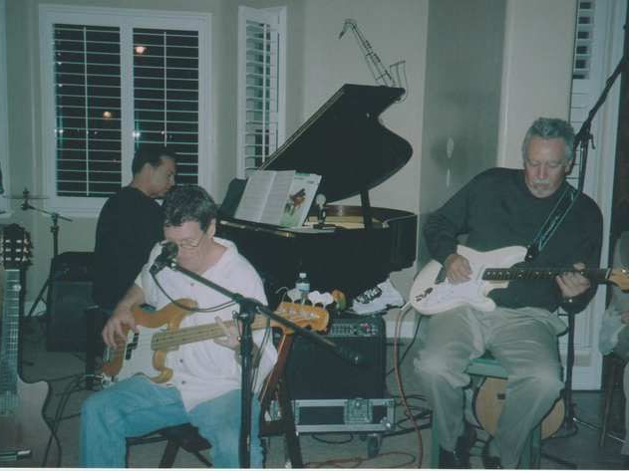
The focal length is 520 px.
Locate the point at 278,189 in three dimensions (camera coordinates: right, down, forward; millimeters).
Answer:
(-224, -286, 3226)

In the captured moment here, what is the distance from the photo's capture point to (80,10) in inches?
208

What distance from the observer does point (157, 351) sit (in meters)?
2.01

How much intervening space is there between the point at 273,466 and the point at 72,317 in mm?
2391

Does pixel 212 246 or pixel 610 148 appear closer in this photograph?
pixel 212 246

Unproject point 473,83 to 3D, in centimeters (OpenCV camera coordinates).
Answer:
(107, -103, 350)

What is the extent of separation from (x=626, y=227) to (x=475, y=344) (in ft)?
5.51

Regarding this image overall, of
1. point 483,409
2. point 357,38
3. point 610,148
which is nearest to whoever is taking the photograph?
point 483,409

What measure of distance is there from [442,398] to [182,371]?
1.13 metres

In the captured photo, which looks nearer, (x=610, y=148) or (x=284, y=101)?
(x=610, y=148)

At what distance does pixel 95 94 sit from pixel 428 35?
3.47m

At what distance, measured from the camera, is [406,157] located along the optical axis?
373 centimetres

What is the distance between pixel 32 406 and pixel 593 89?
3703mm

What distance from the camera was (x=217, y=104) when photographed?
5558 mm

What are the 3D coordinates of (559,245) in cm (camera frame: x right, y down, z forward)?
(115, 5, 244)

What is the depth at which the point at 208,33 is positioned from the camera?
5463mm

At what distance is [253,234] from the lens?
10.4 feet

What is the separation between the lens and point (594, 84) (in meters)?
3.41

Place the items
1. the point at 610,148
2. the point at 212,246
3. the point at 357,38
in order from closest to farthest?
the point at 212,246 → the point at 610,148 → the point at 357,38

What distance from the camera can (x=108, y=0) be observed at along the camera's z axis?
532 cm

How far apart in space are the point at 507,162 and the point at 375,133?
844 mm

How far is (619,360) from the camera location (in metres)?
2.78

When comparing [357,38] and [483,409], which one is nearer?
[483,409]
